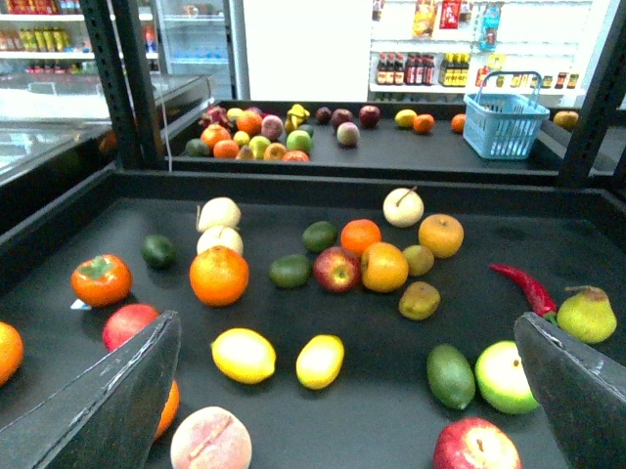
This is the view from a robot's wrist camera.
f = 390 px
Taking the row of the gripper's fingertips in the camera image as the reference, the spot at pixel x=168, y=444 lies below it.
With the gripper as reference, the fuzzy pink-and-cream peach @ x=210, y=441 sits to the left.
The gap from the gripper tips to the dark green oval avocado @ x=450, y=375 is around 45 cm.
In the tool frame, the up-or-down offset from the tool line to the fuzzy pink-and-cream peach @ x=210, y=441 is 30 cm down.
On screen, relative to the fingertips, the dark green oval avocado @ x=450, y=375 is lower.
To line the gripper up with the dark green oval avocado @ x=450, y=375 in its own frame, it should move 16 cm right and 32 cm down.
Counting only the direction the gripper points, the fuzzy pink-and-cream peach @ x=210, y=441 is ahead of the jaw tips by 16 cm.
